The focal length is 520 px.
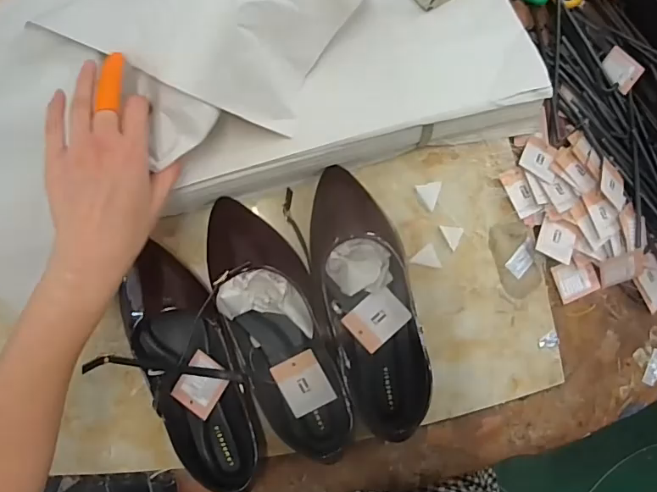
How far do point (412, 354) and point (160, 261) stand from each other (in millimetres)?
243

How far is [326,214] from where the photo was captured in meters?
0.454

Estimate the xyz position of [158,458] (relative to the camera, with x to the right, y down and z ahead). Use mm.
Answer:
(-157, 199, 437)

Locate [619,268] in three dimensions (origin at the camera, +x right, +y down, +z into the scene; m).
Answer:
(0.301, 0.029, 0.481)

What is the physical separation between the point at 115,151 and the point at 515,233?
14.29 inches

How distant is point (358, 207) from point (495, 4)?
24.3 cm

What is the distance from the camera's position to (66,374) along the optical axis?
1.036 ft

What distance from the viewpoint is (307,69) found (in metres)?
0.414

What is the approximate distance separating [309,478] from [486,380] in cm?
18.7

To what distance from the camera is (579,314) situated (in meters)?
0.486

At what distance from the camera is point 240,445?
43.3cm

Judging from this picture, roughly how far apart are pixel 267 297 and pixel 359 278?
7.9cm

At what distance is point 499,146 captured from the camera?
49.6cm

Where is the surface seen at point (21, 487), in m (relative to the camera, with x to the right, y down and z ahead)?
(-0.208, 0.170, 0.283)

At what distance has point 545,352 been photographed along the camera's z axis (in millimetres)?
467

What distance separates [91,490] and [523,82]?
1.874 feet

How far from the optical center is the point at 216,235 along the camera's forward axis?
0.448 m

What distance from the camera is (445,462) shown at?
1.496 feet

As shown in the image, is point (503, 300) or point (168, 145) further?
point (503, 300)
